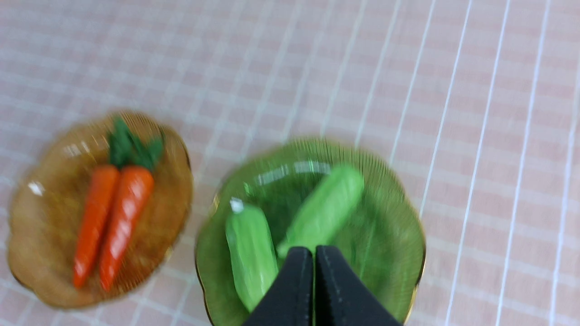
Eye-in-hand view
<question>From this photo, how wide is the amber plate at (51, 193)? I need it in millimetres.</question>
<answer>245 millimetres</answer>
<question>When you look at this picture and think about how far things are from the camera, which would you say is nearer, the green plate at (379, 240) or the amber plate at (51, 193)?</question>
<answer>the green plate</answer>
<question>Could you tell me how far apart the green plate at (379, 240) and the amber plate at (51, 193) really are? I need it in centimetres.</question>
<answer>42.8 centimetres</answer>
